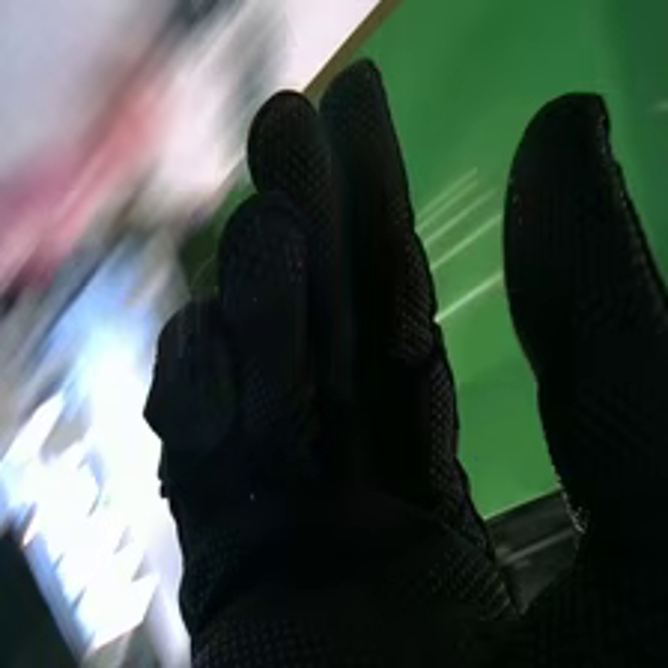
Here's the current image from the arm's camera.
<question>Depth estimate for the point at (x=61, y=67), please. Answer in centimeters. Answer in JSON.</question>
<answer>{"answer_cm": 16.3}</answer>
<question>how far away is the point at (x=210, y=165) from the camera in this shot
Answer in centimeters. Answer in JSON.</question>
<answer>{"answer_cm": 37.0}</answer>
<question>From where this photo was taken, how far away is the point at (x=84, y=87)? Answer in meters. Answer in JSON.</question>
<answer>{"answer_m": 0.182}</answer>
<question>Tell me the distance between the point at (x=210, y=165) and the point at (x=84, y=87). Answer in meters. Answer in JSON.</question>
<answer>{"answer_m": 0.190}</answer>
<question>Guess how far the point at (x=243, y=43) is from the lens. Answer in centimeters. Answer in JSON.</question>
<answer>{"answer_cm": 24.6}</answer>
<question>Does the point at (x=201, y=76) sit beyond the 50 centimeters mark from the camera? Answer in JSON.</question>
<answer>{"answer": false}</answer>
